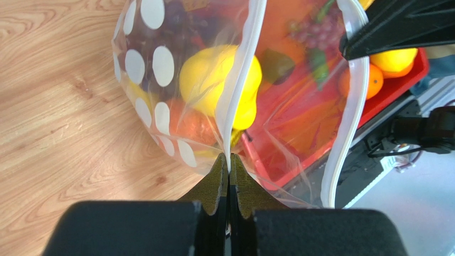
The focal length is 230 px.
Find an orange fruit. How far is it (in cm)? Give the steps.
Position in the image: (389, 75)
Opposite edges: (383, 76), (412, 67)
Apparent size = √((412 - 383)² + (76 - 67)²) = 30 px
Physical size ≈ 5.6 cm
Distance from the camera = focal length × physical size / apparent size = 230 × 5.6 / 30 = 42.9 cm
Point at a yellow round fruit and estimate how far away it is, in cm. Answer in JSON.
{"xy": [392, 60], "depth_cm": 39.9}
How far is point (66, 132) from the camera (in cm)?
30.8
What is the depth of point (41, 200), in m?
0.302
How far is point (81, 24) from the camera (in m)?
0.306
